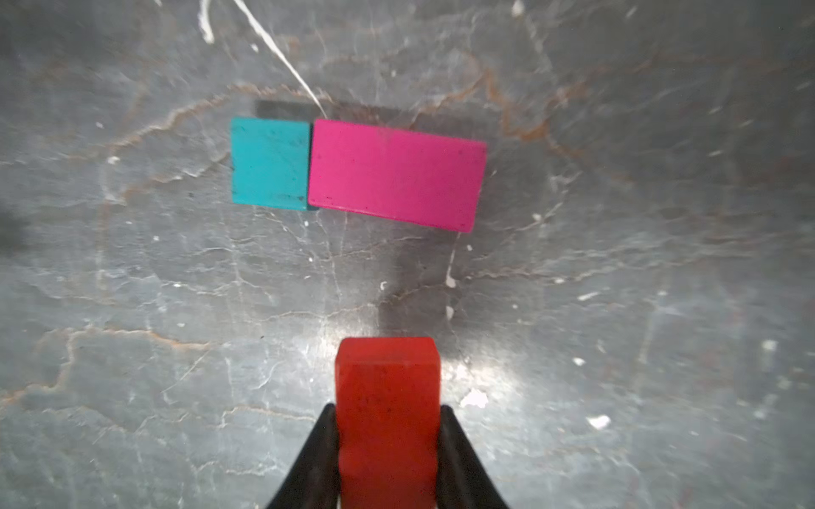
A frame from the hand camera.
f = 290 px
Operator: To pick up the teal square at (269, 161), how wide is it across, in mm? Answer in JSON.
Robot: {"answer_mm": 30}
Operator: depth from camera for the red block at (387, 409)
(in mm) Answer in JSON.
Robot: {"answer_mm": 76}
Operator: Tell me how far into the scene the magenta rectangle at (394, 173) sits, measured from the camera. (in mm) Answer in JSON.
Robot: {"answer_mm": 101}
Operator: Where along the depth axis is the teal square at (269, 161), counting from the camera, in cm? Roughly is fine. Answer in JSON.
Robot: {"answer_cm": 11}
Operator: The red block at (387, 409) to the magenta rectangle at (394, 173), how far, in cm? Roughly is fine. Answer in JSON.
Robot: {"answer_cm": 7}
